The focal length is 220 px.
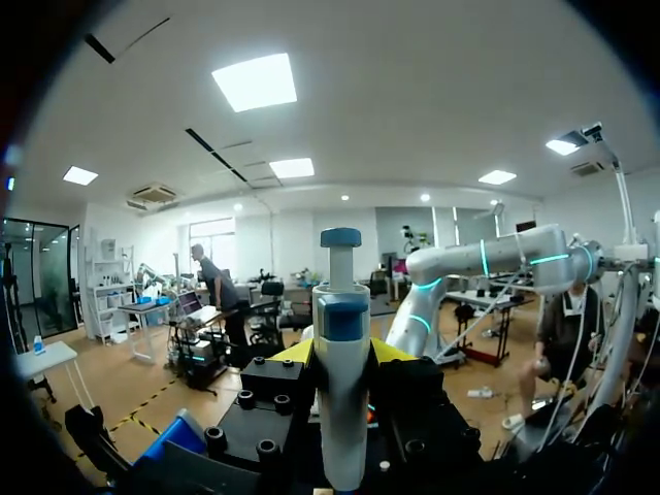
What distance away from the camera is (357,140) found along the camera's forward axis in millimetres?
2390

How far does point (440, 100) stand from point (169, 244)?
6.318m

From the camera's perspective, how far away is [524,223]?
4.915 metres

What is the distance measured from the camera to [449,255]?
1.853 ft

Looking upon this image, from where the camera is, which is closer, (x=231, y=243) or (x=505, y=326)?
(x=505, y=326)

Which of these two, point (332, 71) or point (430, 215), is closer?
point (332, 71)

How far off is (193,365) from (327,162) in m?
3.202

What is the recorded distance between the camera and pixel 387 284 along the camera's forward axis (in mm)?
5035

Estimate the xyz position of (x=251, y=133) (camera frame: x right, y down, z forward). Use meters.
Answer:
(-0.964, -1.345, 1.941)

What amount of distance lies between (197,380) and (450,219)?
630.3cm

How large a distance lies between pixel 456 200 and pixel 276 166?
4.308 meters

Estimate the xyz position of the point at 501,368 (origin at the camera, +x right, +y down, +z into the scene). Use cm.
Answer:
(172.6, 118.4, 165.1)

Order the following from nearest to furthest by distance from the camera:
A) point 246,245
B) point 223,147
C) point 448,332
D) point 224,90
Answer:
point 224,90, point 223,147, point 448,332, point 246,245

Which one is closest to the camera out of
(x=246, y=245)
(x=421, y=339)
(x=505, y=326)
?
(x=421, y=339)

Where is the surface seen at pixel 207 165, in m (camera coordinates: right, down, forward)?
(-1.815, -1.269, 2.398)

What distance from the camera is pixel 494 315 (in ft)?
9.331

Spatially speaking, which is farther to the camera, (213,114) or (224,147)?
(224,147)

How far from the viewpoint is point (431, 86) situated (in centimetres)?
131.2

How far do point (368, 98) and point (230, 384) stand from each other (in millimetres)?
3127

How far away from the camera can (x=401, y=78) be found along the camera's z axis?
1.274 m

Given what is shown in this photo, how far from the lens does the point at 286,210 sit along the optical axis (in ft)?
17.103

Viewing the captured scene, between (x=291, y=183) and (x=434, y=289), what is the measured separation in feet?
11.781

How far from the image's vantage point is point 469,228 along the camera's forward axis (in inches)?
212.53
